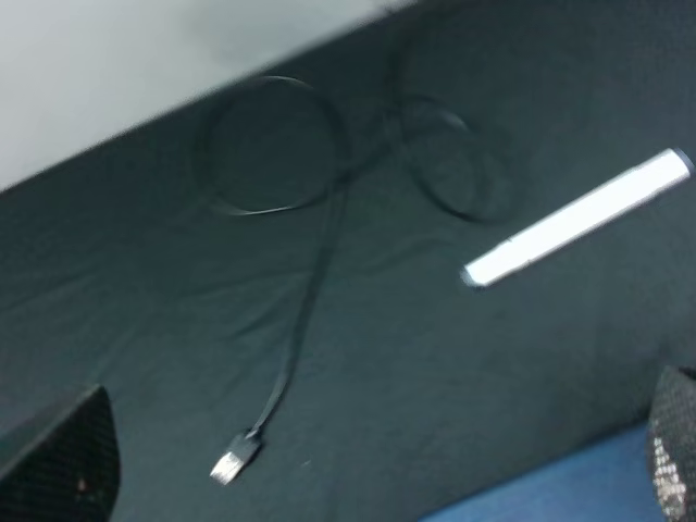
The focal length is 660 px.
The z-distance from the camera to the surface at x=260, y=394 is 15.9 inches.
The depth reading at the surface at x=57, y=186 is 18.2 inches.
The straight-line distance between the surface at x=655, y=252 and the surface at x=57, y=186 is 15.3 inches.
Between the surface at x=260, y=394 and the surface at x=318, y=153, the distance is 6.2 inches.
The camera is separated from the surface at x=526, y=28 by 16.6 inches.
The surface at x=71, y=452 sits 4.2 inches from the camera.
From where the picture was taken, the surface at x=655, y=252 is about 14.8 inches away.
